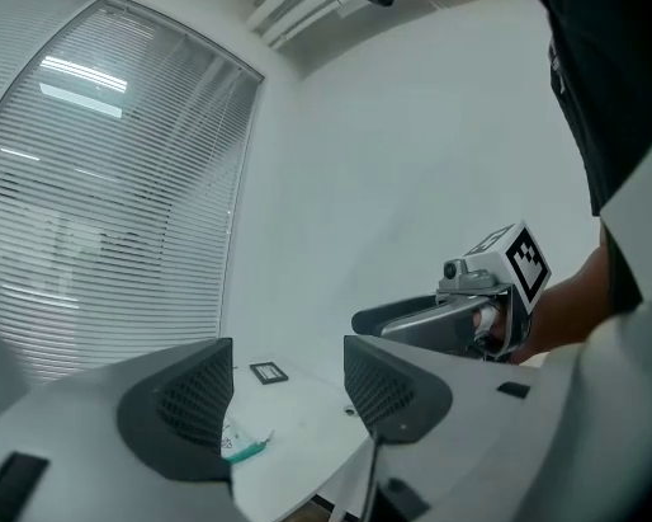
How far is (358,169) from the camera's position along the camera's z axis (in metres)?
0.803

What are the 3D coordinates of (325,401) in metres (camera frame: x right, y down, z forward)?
(0.012, 0.507, 0.617)

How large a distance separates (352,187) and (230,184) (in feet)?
1.850

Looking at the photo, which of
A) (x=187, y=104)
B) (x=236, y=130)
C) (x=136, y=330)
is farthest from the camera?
(x=236, y=130)

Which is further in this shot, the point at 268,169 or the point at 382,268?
the point at 268,169

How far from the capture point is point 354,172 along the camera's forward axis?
0.814 meters

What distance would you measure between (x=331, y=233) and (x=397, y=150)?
17.83 inches

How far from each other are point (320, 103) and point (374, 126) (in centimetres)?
47.8

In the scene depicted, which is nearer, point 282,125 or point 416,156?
point 416,156

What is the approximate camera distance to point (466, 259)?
193 millimetres

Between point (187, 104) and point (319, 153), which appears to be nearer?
point (187, 104)

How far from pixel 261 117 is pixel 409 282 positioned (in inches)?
44.16

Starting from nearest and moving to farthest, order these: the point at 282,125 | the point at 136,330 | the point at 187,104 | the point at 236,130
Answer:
1. the point at 136,330
2. the point at 187,104
3. the point at 236,130
4. the point at 282,125

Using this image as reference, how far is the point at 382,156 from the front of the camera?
2.454 ft

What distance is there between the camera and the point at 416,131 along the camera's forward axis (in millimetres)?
672

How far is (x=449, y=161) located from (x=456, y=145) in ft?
0.250

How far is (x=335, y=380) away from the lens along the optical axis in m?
0.757

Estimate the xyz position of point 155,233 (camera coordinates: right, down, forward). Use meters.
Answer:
(-0.620, -0.093, 0.531)

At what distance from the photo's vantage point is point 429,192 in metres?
0.643

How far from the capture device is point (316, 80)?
1.020 metres

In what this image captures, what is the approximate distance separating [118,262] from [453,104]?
55.44 inches

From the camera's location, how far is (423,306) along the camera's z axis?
20.7cm

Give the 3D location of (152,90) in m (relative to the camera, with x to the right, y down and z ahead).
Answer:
(-0.698, -0.710, 0.416)
